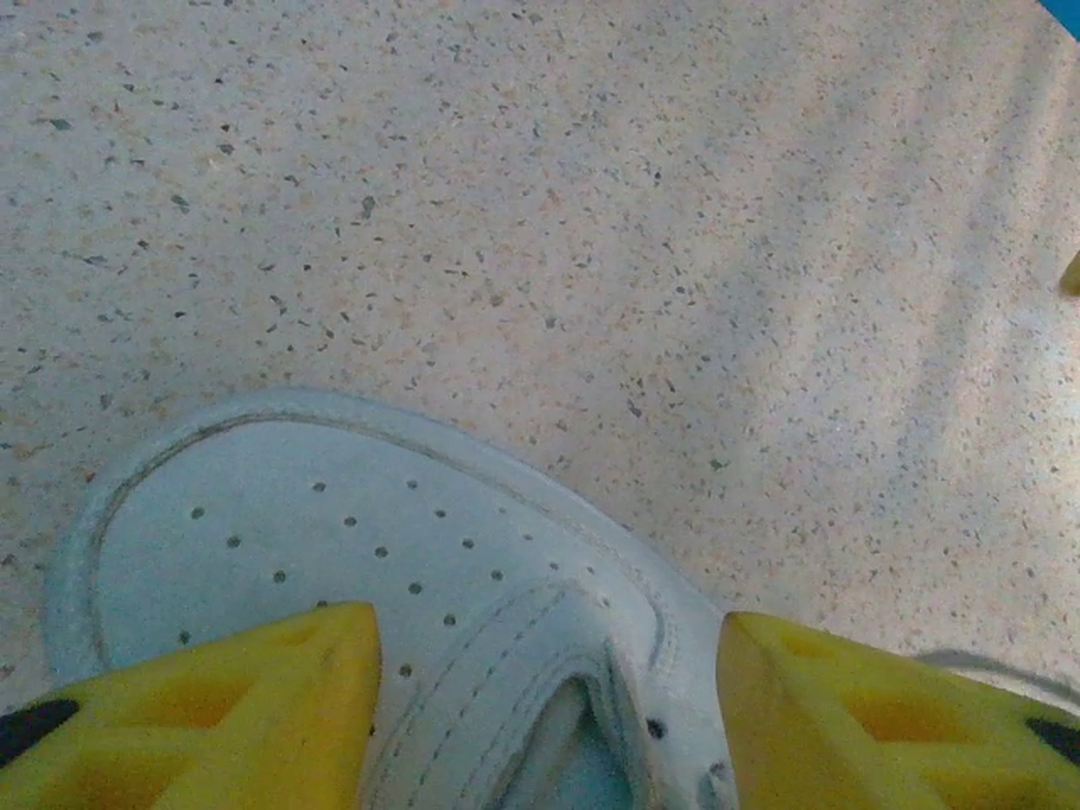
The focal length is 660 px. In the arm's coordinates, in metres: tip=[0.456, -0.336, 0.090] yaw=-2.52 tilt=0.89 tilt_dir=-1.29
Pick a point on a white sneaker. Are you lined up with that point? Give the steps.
White sneaker: pixel (549, 650)
Going straight down, the gripper lands at: (531, 644)
Gap right in the image ≈ 0.003 m
Gap up in the image ≈ 0.000 m
Image right, in the arm's axes = (cos(yaw), sin(yaw)) = (cos(-2.52), sin(-2.52)) = (-0.813, -0.582)
Image up, in the arm's axes = (-sin(yaw), cos(yaw)) = (0.582, -0.813)
Move = gap right * image right + gap up * image up = 0.003 * (-0.813, -0.582) + 0.000 * (0.582, -0.813) = (-0.002, -0.002) m
Target = tip + move = (0.456, -0.336) + (-0.002, -0.002) = (0.454, -0.338) m
Distance to move = sqrt((-0.002)^2 + (-0.002)^2) = 0.003 m
Lined up (within 0.02 m)? 0.003 < 0.02, so yes
